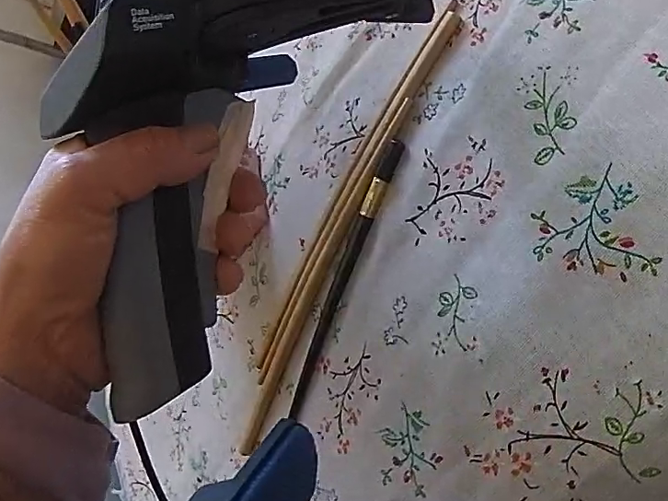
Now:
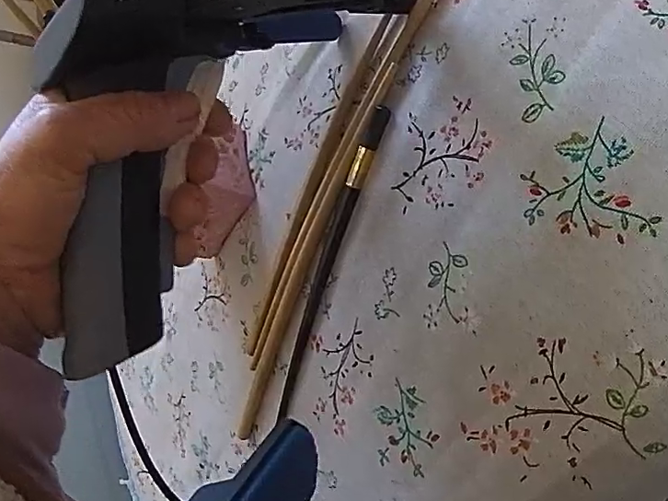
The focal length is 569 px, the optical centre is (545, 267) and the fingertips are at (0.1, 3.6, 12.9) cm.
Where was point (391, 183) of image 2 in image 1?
[405, 216]
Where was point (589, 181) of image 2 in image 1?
[595, 222]
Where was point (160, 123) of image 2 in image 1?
[180, 157]
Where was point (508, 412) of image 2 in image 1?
[510, 436]
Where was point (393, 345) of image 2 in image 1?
[400, 370]
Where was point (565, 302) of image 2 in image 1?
[569, 334]
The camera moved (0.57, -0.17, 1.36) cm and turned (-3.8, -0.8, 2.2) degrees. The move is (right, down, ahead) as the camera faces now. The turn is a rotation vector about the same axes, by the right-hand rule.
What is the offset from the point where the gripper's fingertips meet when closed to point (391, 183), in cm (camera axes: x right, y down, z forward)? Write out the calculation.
In image 1: (405, 216)
Lens distortion: too large to triangulate
Estimated depth ≈ 25.6 cm
Right of the camera ≈ -7.2 cm
Down from the camera ≈ -3.9 cm
Offset = (right, down, depth) − fingertips = (-7.2, -3.9, 25.6) − (0.1, 3.6, 12.9) = (-7.3, -7.5, 12.7) cm
Between the fingers? no
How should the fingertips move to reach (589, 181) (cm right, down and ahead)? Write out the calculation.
In image 1: (595, 222)
Lens distortion: small
With the camera's turn undone = (595, 222) rotated by (3.8, 0.8, -2.2) degrees = (601, 182)
Shift in x = 601 − 589 = 12 px
Pixels from centre = 601 − 545 = 56 px
Depth = (focal length × move right − pixels from centre × move ahead) / shift = (569 × 0.57 − 56 × 1.36) / 12 = (324.33 − 76.16) / 12 = 248.17 / 12 = 20.7 cm
Right of the camera = (x − centre x) × depth / focal length = (589 − 545) × 20.7 / 569 = 1.6 cm
Down from the camera = (y − centre y) × depth / focal length = (181 − 267) × 20.7 / 569 = -3.1 cm
Offset = (right, down, depth) − fingertips = (1.6, -3.1, 20.7) − (0.1, 3.6, 12.9) = (1.5, -6.7, 7.8) cm
Between the fingers? no
